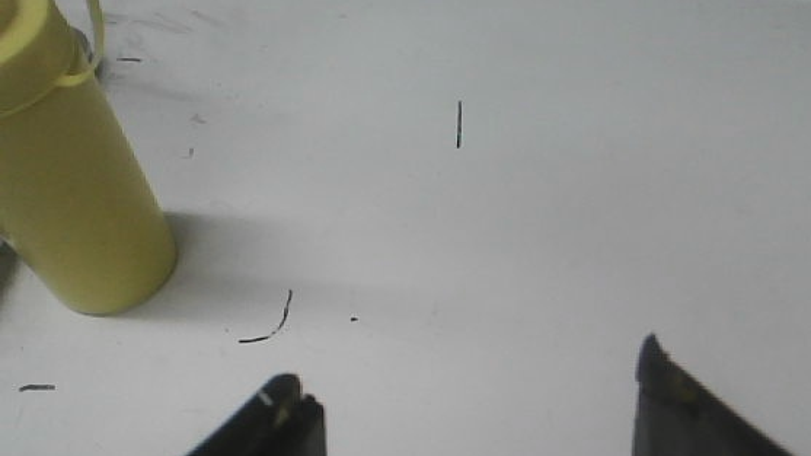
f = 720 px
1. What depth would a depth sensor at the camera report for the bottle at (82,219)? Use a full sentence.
From the viewpoint of this photo, the bottle is 29.7 cm away.
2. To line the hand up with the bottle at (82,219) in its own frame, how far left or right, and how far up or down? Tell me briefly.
Move 16.0 cm to the left and 3.1 cm down.
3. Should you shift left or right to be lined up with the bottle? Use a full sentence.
Aligning the TCP with the bottle requires a shift to the left.
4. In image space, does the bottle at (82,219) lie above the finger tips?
Yes.
